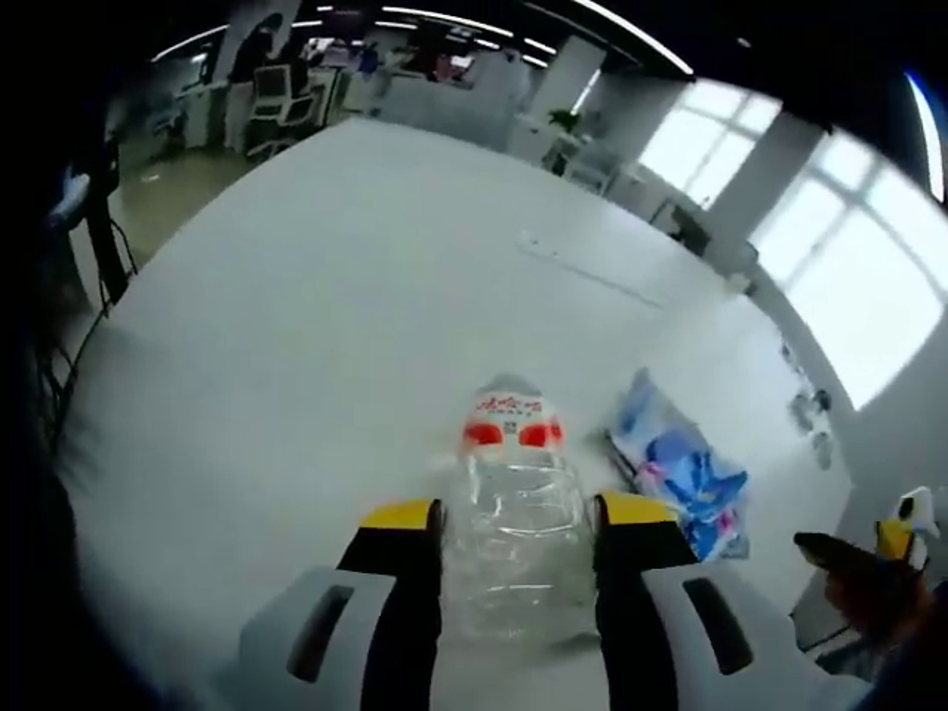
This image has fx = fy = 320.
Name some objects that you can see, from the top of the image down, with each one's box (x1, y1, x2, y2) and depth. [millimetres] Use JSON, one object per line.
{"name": "green potted plant", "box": [548, 110, 581, 133], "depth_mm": 2617}
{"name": "blue plastic package", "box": [609, 369, 750, 560], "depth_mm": 243}

